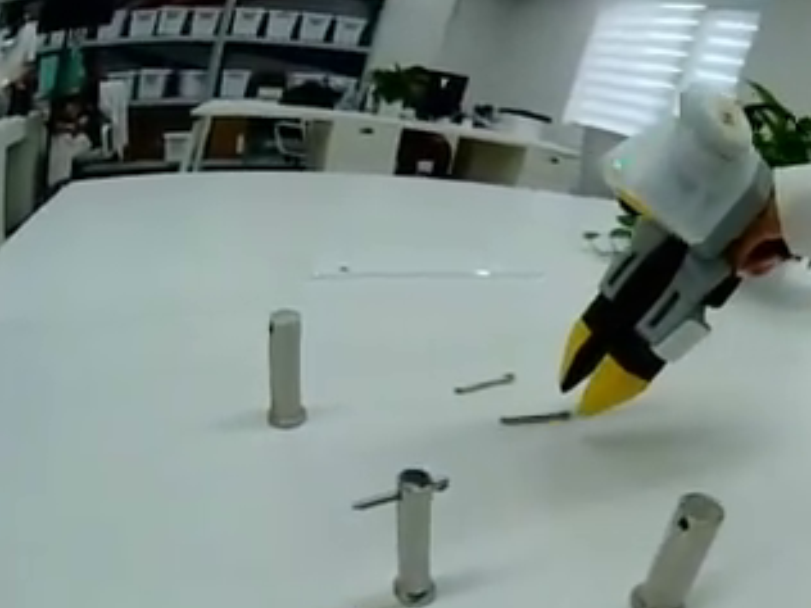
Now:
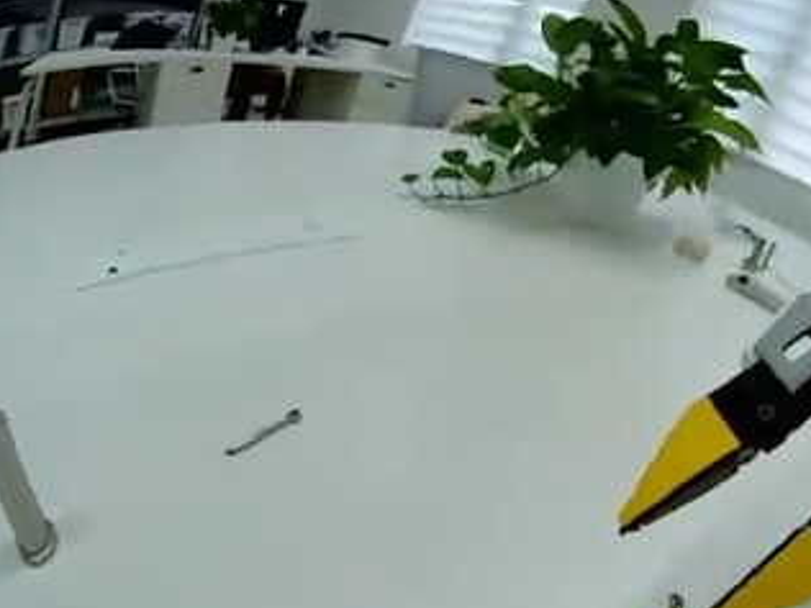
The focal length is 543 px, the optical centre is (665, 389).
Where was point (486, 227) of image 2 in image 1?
hidden
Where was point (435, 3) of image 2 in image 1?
[591, 84]
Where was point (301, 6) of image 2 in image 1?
[463, 80]
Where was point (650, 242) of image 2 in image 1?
[799, 305]
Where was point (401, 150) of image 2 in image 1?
[579, 212]
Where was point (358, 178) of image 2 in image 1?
[542, 231]
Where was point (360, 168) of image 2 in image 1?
[544, 223]
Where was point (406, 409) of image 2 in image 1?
hidden
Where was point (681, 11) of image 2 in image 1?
out of view
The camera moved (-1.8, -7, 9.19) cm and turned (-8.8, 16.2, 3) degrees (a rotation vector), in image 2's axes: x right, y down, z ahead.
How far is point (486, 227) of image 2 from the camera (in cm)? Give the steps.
Match in image 1: hidden, so can't triangulate
Estimated depth ≈ 62.2 cm
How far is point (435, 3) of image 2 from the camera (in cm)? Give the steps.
Match in image 1: (591, 84)
Lens distortion: too large to triangulate
Estimated depth ≈ 293.6 cm
